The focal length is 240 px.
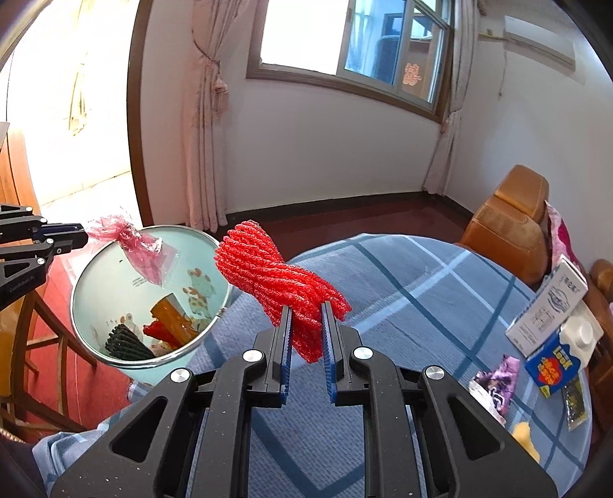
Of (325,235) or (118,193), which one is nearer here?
(325,235)

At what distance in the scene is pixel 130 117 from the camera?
696mm

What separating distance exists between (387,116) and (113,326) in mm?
1830

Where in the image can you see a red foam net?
[267, 272]

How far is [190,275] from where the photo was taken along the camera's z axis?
0.351 metres

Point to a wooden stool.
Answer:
[41, 337]

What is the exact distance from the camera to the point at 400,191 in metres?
2.025

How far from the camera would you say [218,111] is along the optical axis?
0.818m

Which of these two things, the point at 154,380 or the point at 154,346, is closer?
the point at 154,380

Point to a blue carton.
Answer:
(563, 356)

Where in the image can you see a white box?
(547,306)

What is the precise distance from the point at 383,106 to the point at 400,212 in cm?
94.4

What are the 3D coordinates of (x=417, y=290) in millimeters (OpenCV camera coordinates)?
(139, 48, 262)

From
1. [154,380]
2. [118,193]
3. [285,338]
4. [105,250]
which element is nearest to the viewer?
[285,338]

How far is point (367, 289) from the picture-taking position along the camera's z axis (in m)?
0.250

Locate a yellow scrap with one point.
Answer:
(524, 436)

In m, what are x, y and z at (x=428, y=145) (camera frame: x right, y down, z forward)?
(1.179, -0.993, 1.842)

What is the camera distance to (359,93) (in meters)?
1.217

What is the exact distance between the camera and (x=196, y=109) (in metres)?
0.759

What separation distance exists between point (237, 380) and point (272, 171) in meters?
1.326

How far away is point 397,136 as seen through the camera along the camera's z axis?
1593 millimetres

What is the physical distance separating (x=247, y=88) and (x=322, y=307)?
1168mm

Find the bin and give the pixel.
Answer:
[96,294]
